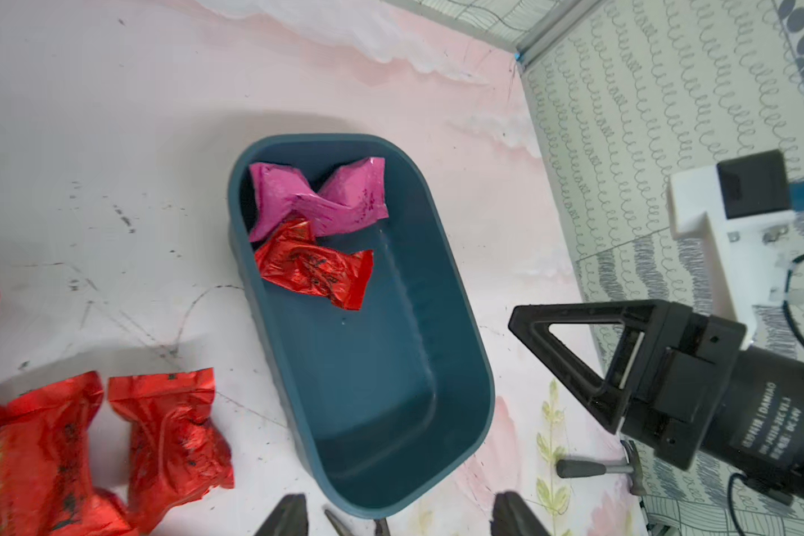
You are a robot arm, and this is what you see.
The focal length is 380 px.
Q: In a horizontally flipped copy of this photo, which side would the pink packet near [345, 207] be on compared with the red packet near [180, 451], left or right?
A) right B) left
A: B)
Q: If the picture were rotated 90 degrees to the left, would the red packet near [180, 451] sit above or below the pink packet near [345, 207]?
A) above B) below
A: B)
